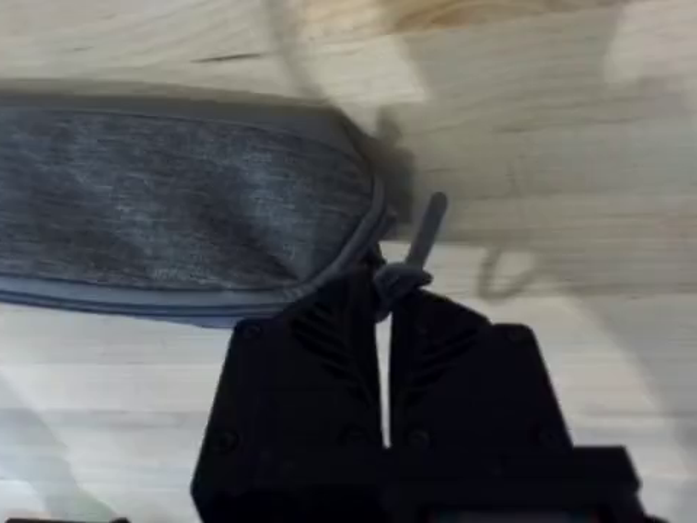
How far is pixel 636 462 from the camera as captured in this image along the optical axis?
0.323 metres

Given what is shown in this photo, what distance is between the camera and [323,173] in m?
0.210

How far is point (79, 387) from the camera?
0.388m

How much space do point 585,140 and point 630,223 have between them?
0.155ft

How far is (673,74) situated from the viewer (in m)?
0.198

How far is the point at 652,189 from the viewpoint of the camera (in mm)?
224

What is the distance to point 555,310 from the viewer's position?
0.270 metres

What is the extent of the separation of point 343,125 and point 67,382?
0.287 m

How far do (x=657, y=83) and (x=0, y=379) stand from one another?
1.478 ft

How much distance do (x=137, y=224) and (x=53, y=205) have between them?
0.034 m

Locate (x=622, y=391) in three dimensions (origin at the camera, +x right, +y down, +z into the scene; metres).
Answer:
(0.155, 0.074, 0.293)

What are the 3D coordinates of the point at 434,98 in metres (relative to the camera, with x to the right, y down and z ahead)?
(0.037, -0.069, 0.222)

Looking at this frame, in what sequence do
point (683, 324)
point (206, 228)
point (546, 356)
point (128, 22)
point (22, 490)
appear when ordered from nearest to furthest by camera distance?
1. point (206, 228)
2. point (128, 22)
3. point (683, 324)
4. point (546, 356)
5. point (22, 490)

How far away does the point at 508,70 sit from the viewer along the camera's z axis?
0.209m

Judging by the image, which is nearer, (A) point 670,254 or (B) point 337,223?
(B) point 337,223

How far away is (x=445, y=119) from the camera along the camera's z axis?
0.741 feet

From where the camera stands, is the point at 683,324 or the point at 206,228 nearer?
the point at 206,228

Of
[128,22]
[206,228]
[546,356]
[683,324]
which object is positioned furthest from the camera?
[546,356]

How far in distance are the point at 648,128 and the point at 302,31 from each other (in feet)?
0.484

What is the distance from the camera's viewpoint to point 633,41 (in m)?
0.194

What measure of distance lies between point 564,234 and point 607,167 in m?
0.037

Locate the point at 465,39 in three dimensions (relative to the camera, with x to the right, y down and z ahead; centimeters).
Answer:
(4.6, -8.8, 20.6)

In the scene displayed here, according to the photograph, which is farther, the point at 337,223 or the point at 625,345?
the point at 625,345
